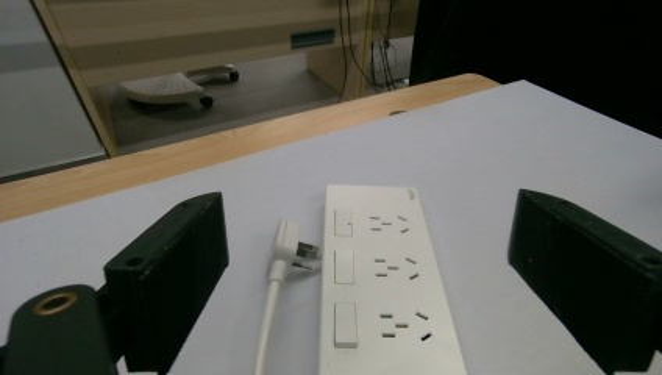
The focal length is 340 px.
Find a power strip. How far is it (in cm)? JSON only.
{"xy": [387, 330], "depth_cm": 20.9}
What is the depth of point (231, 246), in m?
0.285
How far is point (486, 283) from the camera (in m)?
0.267
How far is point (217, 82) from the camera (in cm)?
198.3
